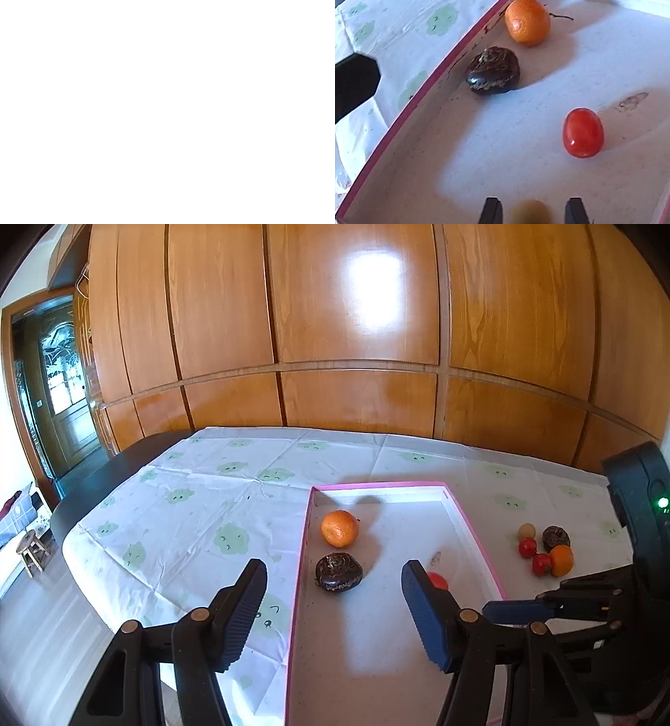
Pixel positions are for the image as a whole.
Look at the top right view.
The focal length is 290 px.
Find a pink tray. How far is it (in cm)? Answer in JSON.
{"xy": [649, 146], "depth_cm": 17.8}
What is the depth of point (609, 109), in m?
0.199
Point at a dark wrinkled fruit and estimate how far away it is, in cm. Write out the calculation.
Pixel: (492, 70)
Edge pixels: (466, 74), (519, 66)
Span in pixels = sqrt((519 - 466)^2 + (74 - 66)^2) = 54 px
Physical span ≈ 4.1 cm
Distance = focal length * physical span / span in pixels = 290 * 4.1 / 54 = 22.0 cm
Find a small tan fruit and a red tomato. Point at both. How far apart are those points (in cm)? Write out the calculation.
Small tan fruit: pixel (532, 221), depth ≈ 16.9 cm
Red tomato: pixel (584, 133), depth ≈ 16.9 cm
Offset in the image plane ≈ 6.1 cm
Depth offset = 16.9 - 16.9 = 0.0 cm
Straight-line distance = sqrt(offset in the image plane^2 + depth offset^2) = sqrt(6.1^2 + 0.0^2) = 6.1 cm
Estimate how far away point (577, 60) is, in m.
0.230
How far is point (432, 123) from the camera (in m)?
0.229
